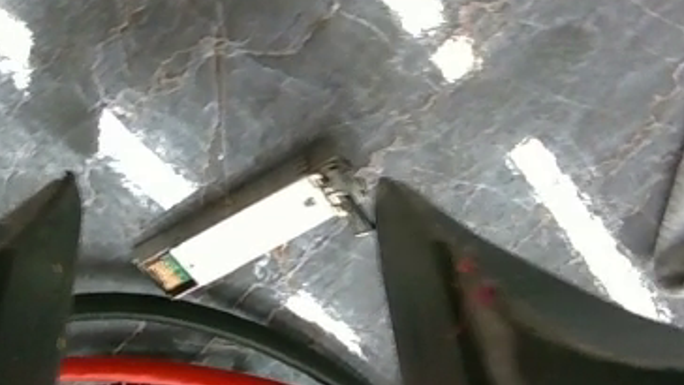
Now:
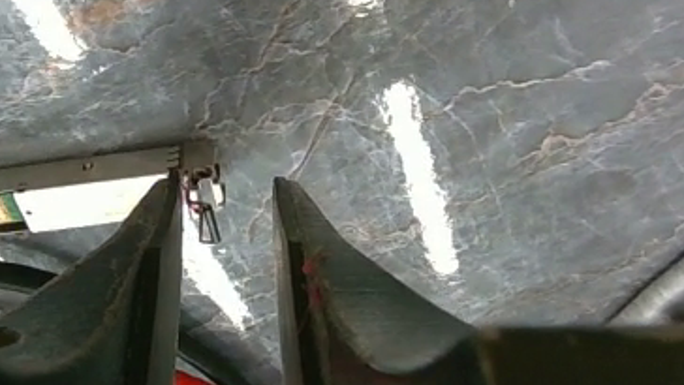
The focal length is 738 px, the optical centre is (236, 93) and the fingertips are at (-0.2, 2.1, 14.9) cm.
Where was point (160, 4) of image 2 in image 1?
out of view
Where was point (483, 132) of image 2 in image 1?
[388, 24]
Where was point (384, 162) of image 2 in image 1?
[303, 90]
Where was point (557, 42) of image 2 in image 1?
out of view
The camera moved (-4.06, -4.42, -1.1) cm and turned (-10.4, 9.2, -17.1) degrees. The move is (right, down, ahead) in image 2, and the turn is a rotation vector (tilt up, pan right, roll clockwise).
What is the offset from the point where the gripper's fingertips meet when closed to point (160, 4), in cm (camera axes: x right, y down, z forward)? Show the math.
Same point in image 1: out of view, so can't triangulate
Estimated depth ≈ 13.9 cm
Right of the camera = (x − centre x) × depth / focal length = (160 − 236) × 13.9 / 738 = -1.4 cm
Down from the camera = (y − centre y) × depth / focal length = (4 − 93) × 13.9 / 738 = -1.7 cm
Offset = (right, down, depth) − fingertips = (-1.4, -1.7, 13.9) − (-0.2, 2.1, 14.9) = (-1.2, -3.8, -1.0) cm
Would closing now pinch that exact spot? no
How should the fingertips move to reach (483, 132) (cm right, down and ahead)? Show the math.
Same point in image 1: (388, 24)
Lens distortion: small
Corrected for the turn = (388, 24) rotated by (10.4, -9.2, 17.1) degrees = (305, -79)
Shift in y = -79 − 132 = -211 px
Pixels from centre = -79 − 93 = -172 px
Depth = (focal length × move down − pixels from centre × move ahead) / shift = (738 × (-4.42) − (-172) × (-1.1)) / (-211) = (-3261.96 − 189.2) / (-211) = -3451.16 / (-211) = 16.4 cm
Right of the camera = (x − centre x) × depth / focal length = (483 − 236) × 16.4 / 738 = 5.5 cm
Down from the camera = (y − centre y) × depth / focal length = (132 − 93) × 16.4 / 738 = 0.9 cm
Offset = (right, down, depth) − fingertips = (5.5, 0.9, 16.4) − (-0.2, 2.1, 14.9) = (5.7, -1.2, 1.5) cm
Would closing now pinch that exact spot? no
